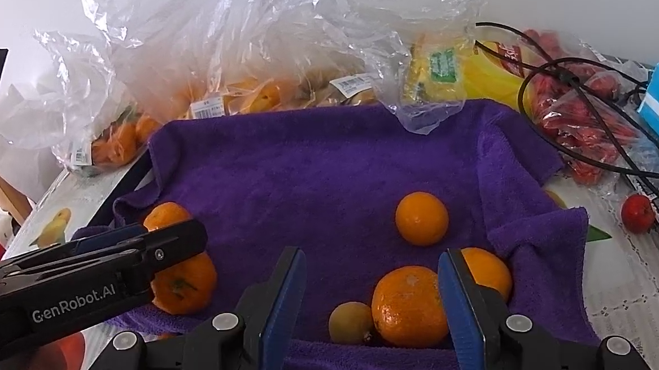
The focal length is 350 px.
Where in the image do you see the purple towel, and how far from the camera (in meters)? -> (319, 167), 0.29 m
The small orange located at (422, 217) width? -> 0.03 m
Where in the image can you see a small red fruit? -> (637, 212)
